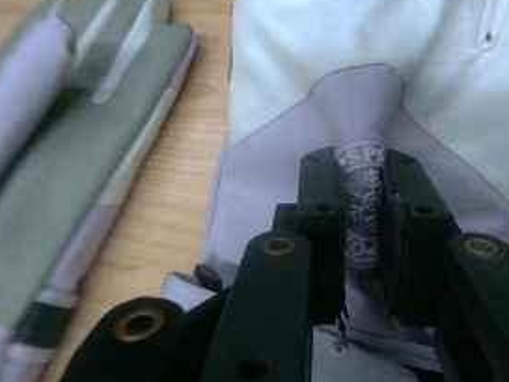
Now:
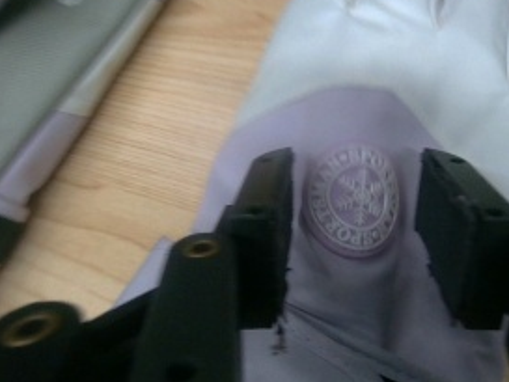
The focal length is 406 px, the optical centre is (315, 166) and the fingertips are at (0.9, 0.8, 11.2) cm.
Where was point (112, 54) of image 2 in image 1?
[139, 145]
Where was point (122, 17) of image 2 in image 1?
[147, 111]
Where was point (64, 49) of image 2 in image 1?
[98, 146]
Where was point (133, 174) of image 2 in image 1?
[164, 254]
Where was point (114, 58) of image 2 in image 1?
[141, 147]
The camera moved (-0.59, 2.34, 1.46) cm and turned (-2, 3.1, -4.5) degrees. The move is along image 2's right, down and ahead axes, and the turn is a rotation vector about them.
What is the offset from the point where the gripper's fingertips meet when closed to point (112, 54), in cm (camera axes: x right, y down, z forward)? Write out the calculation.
Match in image 1: (139, 145)
Lens distortion: small
Without the rotation = (139, 145) rotated by (2, -3.1, 4.5) degrees = (115, 115)
Disparity in y = 115 - 54 = 61 px
Pixels from centre = 115 - 166 = -51 px
Depth = (focal length × move down - pixels from centre × move ahead) / disparity = (406 × 2.34 - (-51) × 1.46) / 61 = (950.04 - (-74.46)) / 61 = 1024.5 / 61 = 16.8 cm
Right of the camera = (x - centre x) × depth / focal length = (112 - 315) × 16.8 / 406 = -8.4 cm
Down from the camera = (y - centre y) × depth / focal length = (54 - 166) × 16.8 / 406 = -4.6 cm
Offset = (right, down, depth) - fingertips = (-8.4, -4.6, 16.8) - (0.9, 0.8, 11.2) = (-9.3, -5.4, 5.6) cm
Is that point where the fingertips would close? no
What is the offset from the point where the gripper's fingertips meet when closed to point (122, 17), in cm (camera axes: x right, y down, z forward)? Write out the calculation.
Match in image 1: (147, 111)
Lens distortion: small
Without the rotation = (147, 111) rotated by (2, -3.1, 4.5) degrees = (125, 81)
Disparity in y = 81 - 17 = 64 px
Pixels from centre = 81 - 166 = -85 px
Depth = (focal length × move down - pixels from centre × move ahead) / disparity = (406 × 2.34 - (-85) × 1.46) / 64 = (950.04 - (-124.1)) / 64 = 1074.14 / 64 = 16.8 cm
Right of the camera = (x - centre x) × depth / focal length = (122 - 315) × 16.8 / 406 = -8.0 cm
Down from the camera = (y - centre y) × depth / focal length = (17 - 166) × 16.8 / 406 = -6.2 cm
Offset = (right, down, depth) - fingertips = (-8.0, -6.2, 16.8) - (0.9, 0.8, 11.2) = (-8.9, -7.0, 5.6) cm
Is that point where the fingertips would close? no
